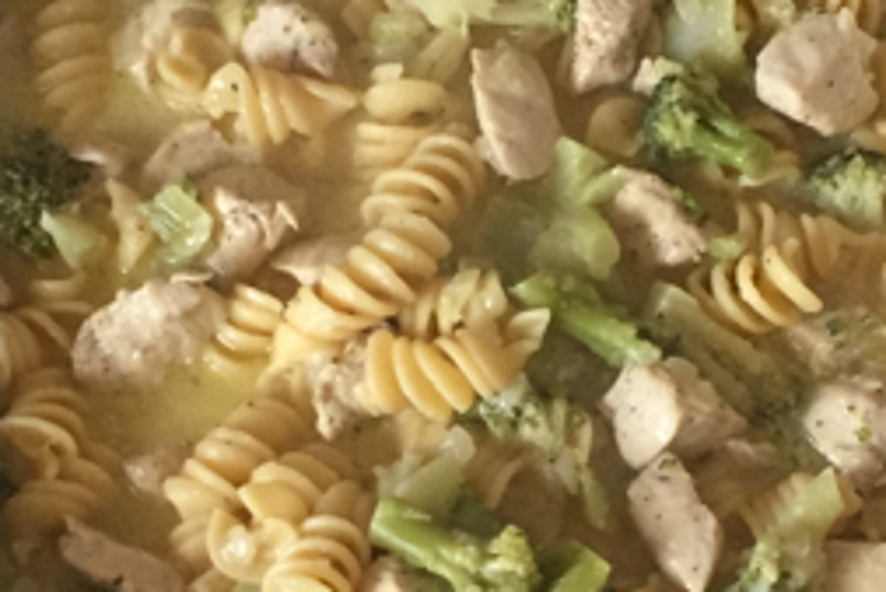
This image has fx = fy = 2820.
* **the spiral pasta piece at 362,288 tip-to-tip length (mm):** 46
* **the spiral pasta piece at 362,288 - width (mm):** 16
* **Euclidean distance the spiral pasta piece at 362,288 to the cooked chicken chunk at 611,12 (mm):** 85
